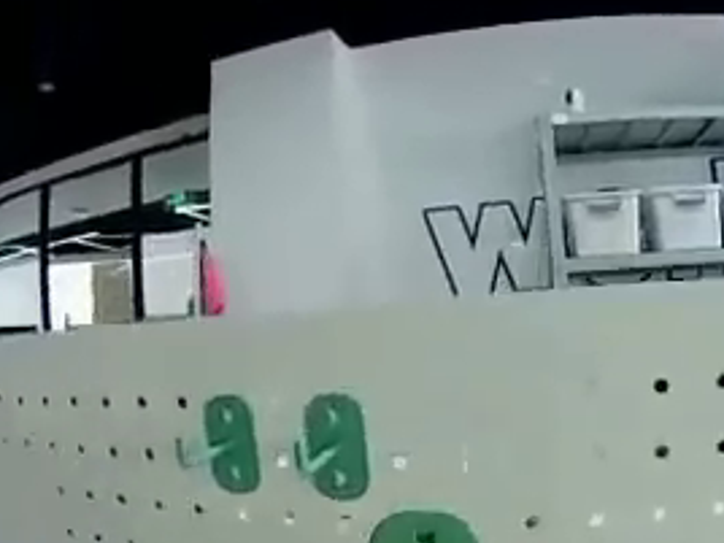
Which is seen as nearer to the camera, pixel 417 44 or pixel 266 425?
pixel 266 425

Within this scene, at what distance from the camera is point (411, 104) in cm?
279.5

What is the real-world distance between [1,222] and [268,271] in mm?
3453

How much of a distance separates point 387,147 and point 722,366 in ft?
8.885

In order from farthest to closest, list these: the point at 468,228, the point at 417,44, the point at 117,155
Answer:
the point at 117,155
the point at 417,44
the point at 468,228

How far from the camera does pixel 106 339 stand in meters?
0.266

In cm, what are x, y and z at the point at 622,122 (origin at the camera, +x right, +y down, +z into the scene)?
(100.2, -59.9, 201.9)

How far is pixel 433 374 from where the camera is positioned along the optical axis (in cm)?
21.5

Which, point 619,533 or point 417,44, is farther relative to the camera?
point 417,44

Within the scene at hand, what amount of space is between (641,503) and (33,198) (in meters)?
5.218

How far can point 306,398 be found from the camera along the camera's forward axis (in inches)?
9.08

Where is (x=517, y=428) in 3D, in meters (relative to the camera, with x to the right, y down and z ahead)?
(0.058, 0.059, 0.204)

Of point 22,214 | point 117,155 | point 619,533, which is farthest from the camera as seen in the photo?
point 22,214

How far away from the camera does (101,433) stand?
0.267 metres

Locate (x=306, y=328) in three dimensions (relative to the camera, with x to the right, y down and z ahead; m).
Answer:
(-0.023, 0.023, 0.232)

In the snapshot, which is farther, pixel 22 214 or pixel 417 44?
pixel 22 214

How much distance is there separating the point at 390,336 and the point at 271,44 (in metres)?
3.002

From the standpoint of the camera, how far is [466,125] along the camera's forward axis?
270.0 cm

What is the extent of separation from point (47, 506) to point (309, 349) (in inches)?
8.07

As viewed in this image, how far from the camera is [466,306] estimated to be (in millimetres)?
212

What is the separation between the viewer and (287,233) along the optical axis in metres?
2.736

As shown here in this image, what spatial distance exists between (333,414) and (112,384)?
12.1 centimetres

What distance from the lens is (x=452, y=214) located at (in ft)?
8.794
